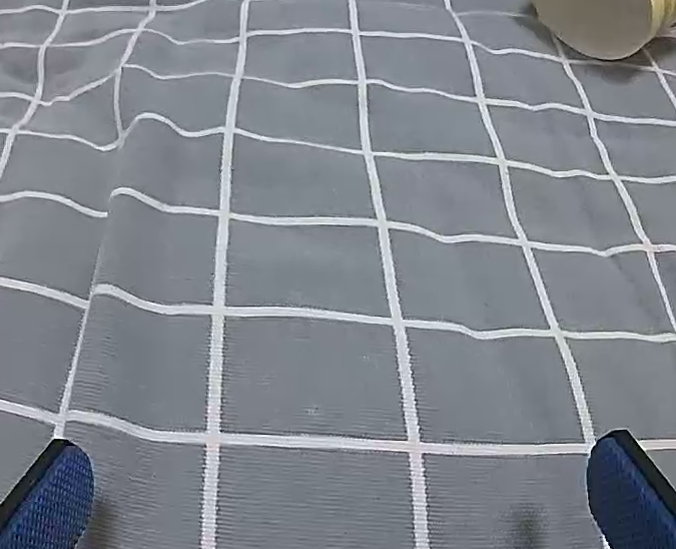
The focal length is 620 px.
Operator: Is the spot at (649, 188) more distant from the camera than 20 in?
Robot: No
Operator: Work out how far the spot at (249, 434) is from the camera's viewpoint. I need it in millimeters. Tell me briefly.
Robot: The spot at (249, 434) is at a depth of 148 mm.
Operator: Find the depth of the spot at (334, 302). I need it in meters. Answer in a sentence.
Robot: Measured from the camera, the spot at (334, 302) is 0.174 m away.
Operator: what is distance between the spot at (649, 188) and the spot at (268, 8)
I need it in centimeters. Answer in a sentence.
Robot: The direct distance between the spot at (649, 188) and the spot at (268, 8) works out to 18.7 cm.
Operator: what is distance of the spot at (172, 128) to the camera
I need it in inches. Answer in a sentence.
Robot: The z-distance from the camera to the spot at (172, 128) is 8.3 in.
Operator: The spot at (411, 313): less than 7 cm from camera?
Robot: No
